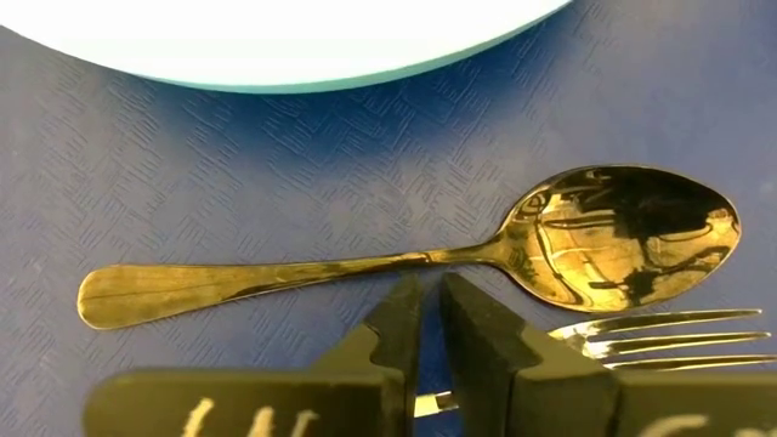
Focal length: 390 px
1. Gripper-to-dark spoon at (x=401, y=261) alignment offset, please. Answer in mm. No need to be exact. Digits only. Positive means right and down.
(-8, -8)
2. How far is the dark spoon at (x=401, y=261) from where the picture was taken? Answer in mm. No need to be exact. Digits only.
107
